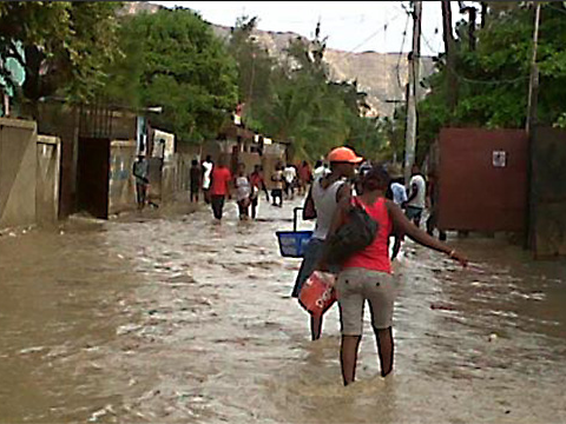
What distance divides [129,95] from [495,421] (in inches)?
1241

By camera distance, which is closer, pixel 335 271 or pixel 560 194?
pixel 335 271

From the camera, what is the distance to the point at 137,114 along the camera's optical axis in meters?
30.9

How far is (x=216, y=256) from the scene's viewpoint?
16.6 m

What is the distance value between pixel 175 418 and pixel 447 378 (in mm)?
2341

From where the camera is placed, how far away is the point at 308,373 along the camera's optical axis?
779 centimetres

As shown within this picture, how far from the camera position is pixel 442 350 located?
29.7ft

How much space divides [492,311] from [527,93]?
39.4ft

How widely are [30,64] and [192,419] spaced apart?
60.7 ft

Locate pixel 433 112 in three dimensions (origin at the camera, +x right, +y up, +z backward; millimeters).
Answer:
(4208, 2791, -30129)

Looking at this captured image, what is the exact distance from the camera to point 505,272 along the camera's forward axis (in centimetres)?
1550

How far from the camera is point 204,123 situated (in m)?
48.6

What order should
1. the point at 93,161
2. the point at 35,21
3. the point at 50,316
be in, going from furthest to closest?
the point at 93,161
the point at 35,21
the point at 50,316

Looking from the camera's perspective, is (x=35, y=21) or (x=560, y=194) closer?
(x=560, y=194)

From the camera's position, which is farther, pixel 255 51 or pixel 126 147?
pixel 255 51

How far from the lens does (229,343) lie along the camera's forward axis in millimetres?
8944

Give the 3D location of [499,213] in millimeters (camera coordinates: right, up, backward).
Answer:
(3428, -28, -17083)

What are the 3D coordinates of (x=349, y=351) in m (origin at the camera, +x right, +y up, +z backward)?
(0.45, -0.95, -7.27)

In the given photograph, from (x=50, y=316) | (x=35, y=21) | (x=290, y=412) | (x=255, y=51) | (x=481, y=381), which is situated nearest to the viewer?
(x=290, y=412)

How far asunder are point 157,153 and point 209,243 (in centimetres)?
1431

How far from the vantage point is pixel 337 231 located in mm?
7202

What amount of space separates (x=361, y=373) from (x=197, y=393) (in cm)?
138

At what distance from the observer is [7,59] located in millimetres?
25000
